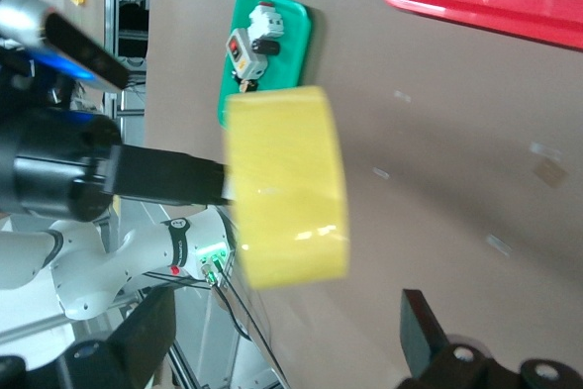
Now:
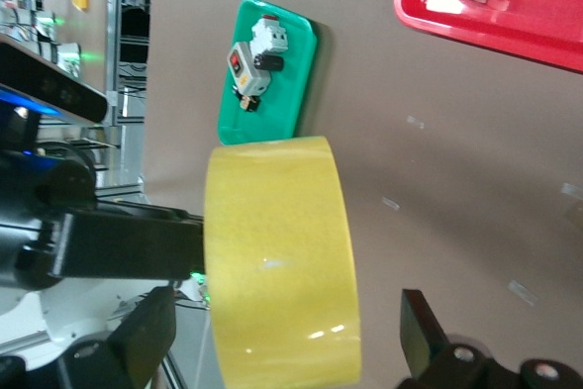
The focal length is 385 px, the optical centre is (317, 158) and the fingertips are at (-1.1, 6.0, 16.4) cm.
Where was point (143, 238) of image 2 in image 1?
[173, 168]
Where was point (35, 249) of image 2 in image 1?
[84, 182]
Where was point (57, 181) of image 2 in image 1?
[97, 130]
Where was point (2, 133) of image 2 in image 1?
[45, 95]
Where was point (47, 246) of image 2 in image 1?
[94, 178]
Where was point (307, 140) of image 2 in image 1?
[304, 88]
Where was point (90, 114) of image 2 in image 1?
[114, 79]
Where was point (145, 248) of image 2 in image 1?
[175, 177]
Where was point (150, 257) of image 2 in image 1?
[179, 185]
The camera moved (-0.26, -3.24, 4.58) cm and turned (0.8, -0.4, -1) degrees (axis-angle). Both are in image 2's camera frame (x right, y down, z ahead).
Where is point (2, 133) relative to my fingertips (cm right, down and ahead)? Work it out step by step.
Same point in image 1: (45, 95)
Lens distortion: small
Corrected for the turn = (45, 95) rotated by (-0.8, 0.4, 1) degrees = (51, 96)
Parallax in x = 51 − 2 = 49 px
Pixels from centre = 51 − 317 = -266 px
Depth = (focal length × move right − pixels from centre × move ahead) ÷ parallax = (385 × (-0.26) − (-266) × 4.58) ÷ 49 = (-100.1 − (-1218.28)) ÷ 49 = 1118.18 ÷ 49 = 22.8 cm
Right of the camera ≈ -18.9 cm
Down from the camera ≈ -1.5 cm
Offset = (right, down, depth) − fingertips = (-18.9, -1.5, 22.8) − (-1.1, 6.0, 16.4) = (-17.8, -7.5, 6.4) cm
Between the fingers? no
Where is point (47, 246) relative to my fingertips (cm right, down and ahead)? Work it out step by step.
Same point in image 1: (94, 178)
Lens distortion: small
Corrected for the turn = (94, 178) rotated by (-0.8, 0.4, 1) degrees = (97, 179)
Parallax in y = 179 − 246 = -67 px
Pixels from centre = 179 − 158 = 21 px
Depth = (focal length × move down − pixels from centre × move ahead) ÷ parallax = (385 × (-3.24) − 21 × 4.58) ÷ (-67) = (-1247.4 − 96.18) ÷ (-67) = -1343.58 ÷ (-67) = 20.1 cm
Right of the camera ≈ -14.3 cm
Down from the camera ≈ 4.7 cm
Offset = (right, down, depth) − fingertips = (-14.3, 4.7, 20.1) − (-1.1, 6.0, 16.4) = (-13.2, -1.3, 3.7) cm
Between the fingers? no
